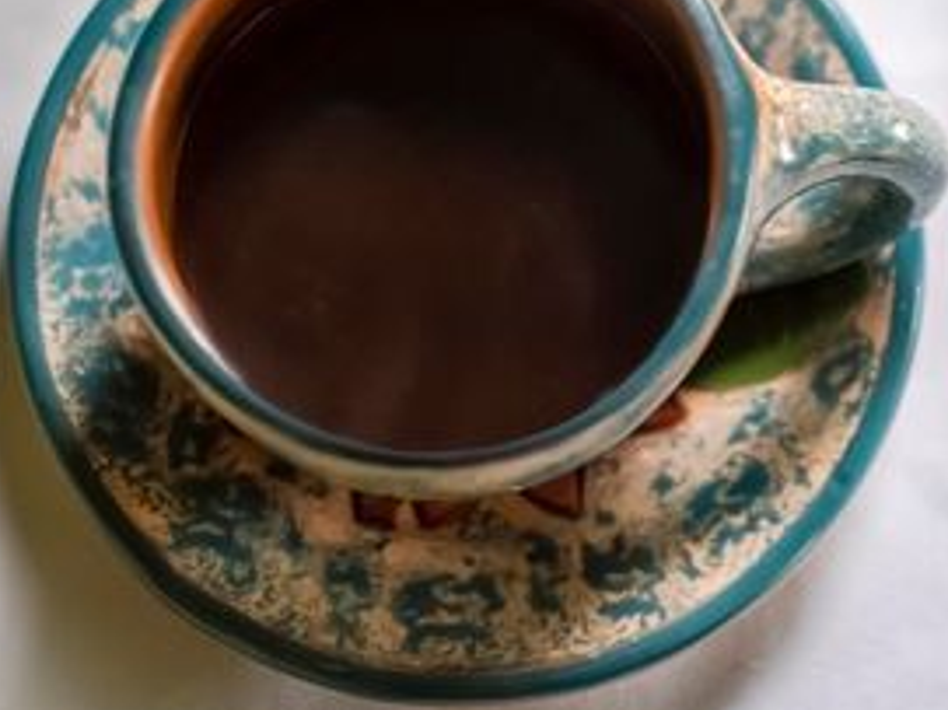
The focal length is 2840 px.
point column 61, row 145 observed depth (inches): 17.5
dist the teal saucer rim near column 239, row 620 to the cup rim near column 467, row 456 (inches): 2.4
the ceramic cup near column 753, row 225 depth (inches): 15.7
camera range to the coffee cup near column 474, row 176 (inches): 16.7
